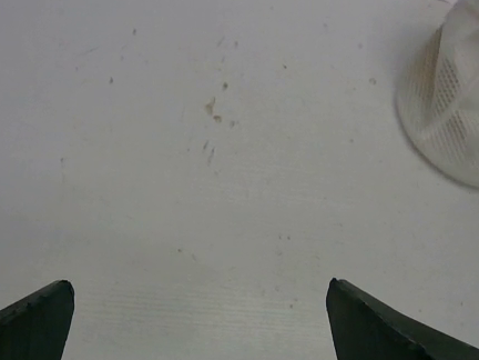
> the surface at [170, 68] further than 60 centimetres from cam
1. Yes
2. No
2
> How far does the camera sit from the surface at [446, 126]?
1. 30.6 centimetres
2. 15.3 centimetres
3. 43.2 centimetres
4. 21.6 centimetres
3
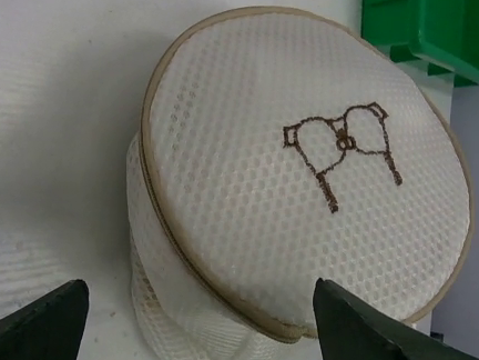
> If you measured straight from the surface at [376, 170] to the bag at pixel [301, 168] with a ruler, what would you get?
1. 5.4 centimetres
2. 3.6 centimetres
2
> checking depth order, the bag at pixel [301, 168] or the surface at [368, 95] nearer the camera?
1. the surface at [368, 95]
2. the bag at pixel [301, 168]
2
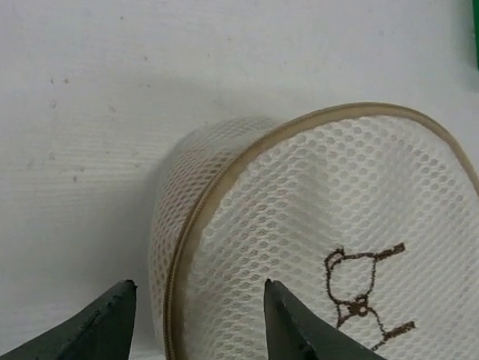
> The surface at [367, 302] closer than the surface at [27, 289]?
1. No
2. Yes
2
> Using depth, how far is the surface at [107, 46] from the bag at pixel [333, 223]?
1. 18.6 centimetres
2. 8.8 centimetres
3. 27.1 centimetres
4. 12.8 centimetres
1
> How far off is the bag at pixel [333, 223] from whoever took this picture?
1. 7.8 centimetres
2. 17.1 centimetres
2
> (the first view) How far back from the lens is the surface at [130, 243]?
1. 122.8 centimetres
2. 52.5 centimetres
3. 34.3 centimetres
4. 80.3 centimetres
3
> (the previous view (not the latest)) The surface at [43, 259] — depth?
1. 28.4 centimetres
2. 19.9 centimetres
2
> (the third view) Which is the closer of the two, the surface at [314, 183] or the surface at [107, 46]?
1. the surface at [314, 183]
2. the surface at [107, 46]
1
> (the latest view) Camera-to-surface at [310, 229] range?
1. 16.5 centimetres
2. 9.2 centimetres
1
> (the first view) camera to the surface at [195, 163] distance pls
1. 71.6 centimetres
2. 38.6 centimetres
2
